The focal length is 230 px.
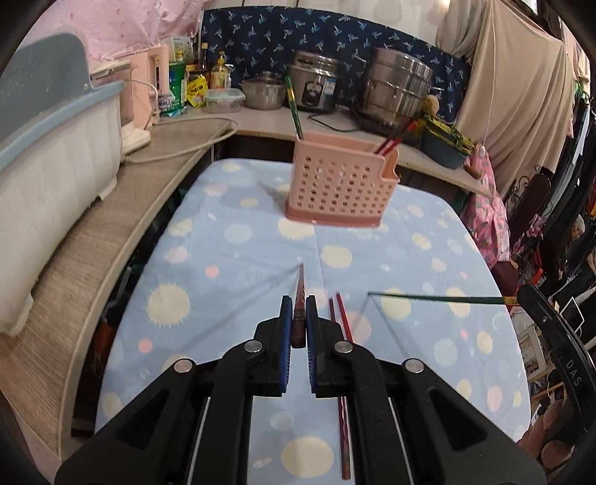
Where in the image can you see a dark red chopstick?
(298, 294)

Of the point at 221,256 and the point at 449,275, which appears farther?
the point at 449,275

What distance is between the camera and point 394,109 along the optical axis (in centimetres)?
71.3

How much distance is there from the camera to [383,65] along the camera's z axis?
0.619 m

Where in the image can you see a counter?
(111,231)

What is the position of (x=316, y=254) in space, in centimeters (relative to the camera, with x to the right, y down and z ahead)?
(2.7, 2.0, 35.2)

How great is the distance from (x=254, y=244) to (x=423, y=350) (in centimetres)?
29.7

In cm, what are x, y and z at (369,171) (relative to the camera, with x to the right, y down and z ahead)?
(11.1, -11.0, 33.8)

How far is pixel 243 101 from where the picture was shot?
76.1cm

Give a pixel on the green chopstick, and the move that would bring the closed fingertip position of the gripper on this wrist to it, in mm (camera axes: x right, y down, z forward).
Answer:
(435, 299), offset (218, 56, 179)

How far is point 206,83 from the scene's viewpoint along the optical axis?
2.420 feet

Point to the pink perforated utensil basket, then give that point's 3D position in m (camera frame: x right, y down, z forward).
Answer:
[337,186], at (0.062, -0.088, 0.356)

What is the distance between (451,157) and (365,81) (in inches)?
17.95

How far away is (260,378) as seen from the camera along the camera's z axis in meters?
0.063

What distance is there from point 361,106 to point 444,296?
2.673 ft

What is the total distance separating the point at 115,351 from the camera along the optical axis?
0.188m

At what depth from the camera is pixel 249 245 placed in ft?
1.132

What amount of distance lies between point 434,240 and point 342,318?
297 millimetres

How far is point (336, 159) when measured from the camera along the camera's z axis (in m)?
0.321

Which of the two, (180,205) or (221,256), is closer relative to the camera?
(221,256)

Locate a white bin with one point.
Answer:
[48, 178]

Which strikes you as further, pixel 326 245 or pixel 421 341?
pixel 326 245
